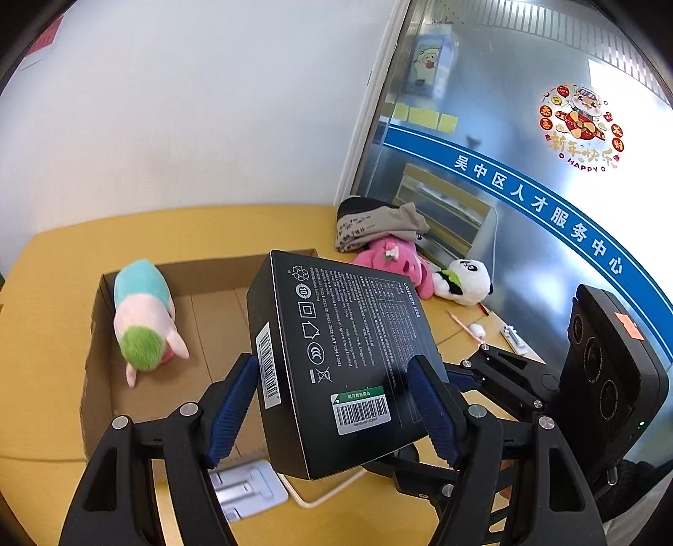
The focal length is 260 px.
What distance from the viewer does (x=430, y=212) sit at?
92.0cm

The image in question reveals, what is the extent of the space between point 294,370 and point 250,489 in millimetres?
249

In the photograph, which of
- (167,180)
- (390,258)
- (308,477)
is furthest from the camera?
(167,180)

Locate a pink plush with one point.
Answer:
[400,269]

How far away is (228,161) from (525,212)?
99.5cm

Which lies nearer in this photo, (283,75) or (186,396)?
(186,396)

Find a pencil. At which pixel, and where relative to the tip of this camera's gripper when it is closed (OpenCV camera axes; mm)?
(462, 324), offset (346, 59, 496)

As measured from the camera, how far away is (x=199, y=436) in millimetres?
66

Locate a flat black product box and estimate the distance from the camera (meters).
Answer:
(349, 336), 0.117 meters

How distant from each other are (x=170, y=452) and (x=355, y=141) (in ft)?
3.829

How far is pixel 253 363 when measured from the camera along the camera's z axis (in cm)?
11.2

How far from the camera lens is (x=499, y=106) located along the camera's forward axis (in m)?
0.558

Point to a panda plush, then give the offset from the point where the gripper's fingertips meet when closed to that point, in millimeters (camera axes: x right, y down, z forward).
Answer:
[467, 282], offset (384, -57, 534)

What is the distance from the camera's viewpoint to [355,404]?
0.331 ft

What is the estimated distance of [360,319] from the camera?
0.126 metres

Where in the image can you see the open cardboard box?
[101,345]

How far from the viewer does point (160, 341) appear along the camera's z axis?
0.926 feet

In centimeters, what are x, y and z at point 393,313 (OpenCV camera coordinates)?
(3.4, 1.3, 14.1)

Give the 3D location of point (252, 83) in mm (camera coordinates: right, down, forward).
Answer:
(-265, -683, 625)

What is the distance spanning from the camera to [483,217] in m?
0.746

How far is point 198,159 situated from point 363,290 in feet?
2.817

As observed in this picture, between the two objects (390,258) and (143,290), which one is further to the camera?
(390,258)
